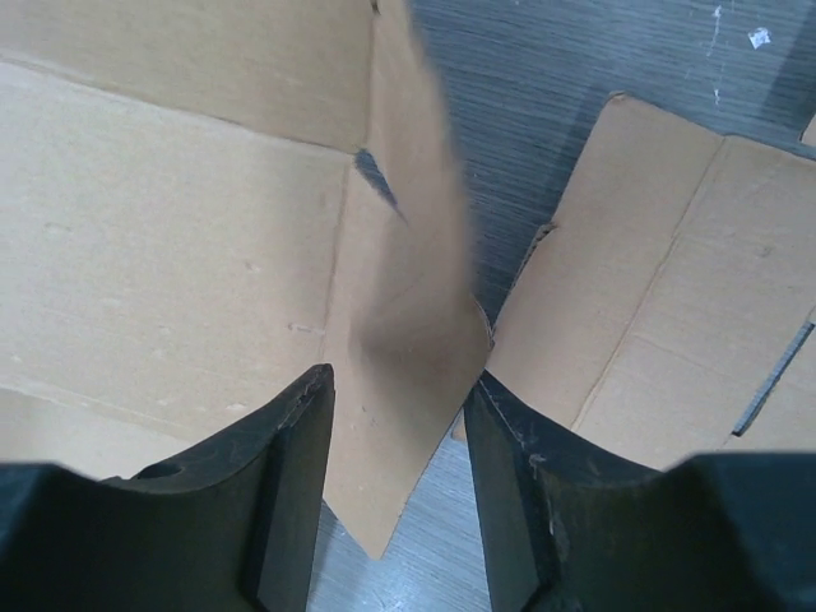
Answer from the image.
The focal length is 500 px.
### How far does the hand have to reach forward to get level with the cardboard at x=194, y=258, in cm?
10.4 cm

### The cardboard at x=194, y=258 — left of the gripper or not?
yes

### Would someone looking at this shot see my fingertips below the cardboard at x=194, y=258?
yes

